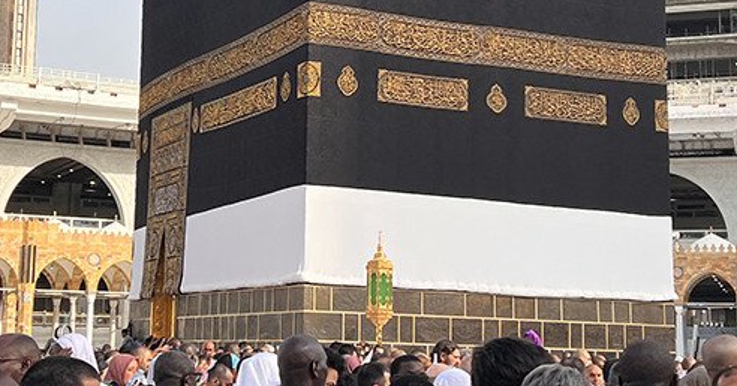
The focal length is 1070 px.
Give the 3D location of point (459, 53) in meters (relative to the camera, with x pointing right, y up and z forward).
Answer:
(1.30, 2.01, 15.84)

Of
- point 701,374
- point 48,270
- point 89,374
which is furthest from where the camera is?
point 48,270

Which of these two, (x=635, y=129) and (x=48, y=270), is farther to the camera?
(x=48, y=270)

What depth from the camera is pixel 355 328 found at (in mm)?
14419

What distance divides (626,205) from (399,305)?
4.11 metres

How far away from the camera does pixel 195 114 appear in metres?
17.4

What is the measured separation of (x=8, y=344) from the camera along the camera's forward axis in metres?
4.10

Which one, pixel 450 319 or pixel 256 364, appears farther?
pixel 450 319

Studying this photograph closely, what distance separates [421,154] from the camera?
15.4m

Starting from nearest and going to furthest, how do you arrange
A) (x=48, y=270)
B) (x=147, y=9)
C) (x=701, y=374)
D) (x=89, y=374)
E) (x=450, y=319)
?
(x=89, y=374) < (x=701, y=374) < (x=450, y=319) < (x=147, y=9) < (x=48, y=270)

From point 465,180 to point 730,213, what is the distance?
14.9 meters

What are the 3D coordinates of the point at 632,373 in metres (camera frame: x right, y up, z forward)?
(0.66, -0.46, 2.70)

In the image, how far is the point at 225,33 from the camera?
1715 cm

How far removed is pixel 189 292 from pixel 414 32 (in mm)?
5265

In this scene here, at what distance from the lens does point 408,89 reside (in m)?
15.5

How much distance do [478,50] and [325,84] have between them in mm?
2505

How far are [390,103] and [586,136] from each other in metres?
3.17

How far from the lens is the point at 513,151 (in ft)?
52.2

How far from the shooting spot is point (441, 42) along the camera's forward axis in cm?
1579

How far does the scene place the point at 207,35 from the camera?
693 inches

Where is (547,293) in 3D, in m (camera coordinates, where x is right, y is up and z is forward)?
(2.58, -1.47, 15.57)

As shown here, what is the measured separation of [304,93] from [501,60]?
124 inches
